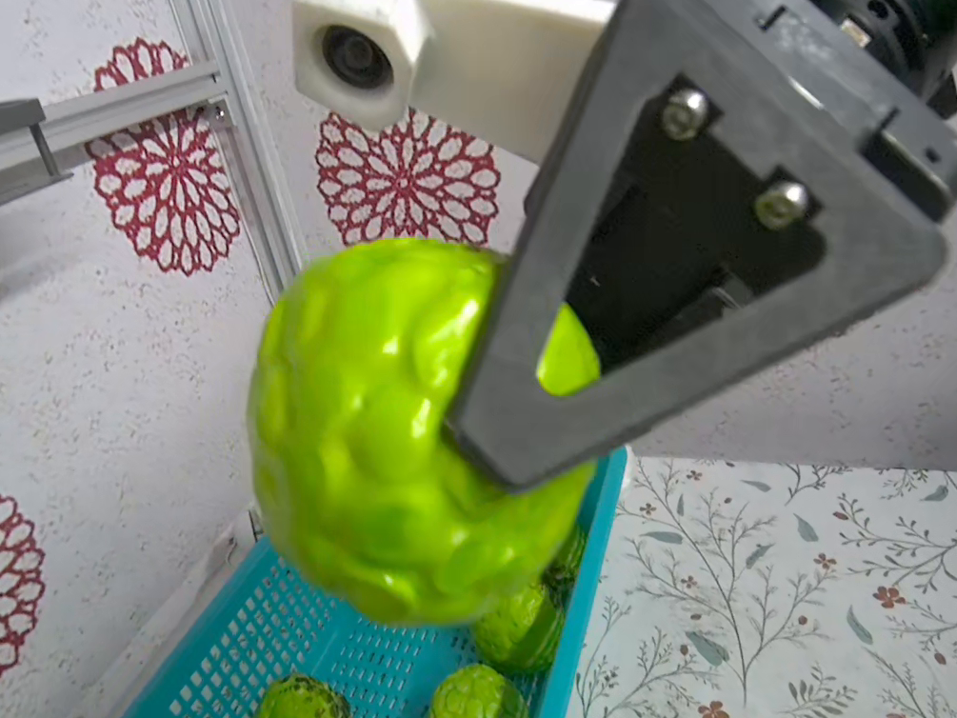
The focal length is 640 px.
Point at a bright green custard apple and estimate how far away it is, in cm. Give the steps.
Position in the image: (395, 430)
Edges: (323, 259), (483, 616)
Size in the image = √((483 − 323)² + (616 − 259)²) = 391 px
Actual size ≈ 6.4 cm
Depth = focal length × actual size / size in the image = 640 × 6.4 / 391 = 10.5 cm
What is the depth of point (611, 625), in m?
0.499
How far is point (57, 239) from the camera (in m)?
0.527
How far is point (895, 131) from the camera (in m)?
0.104
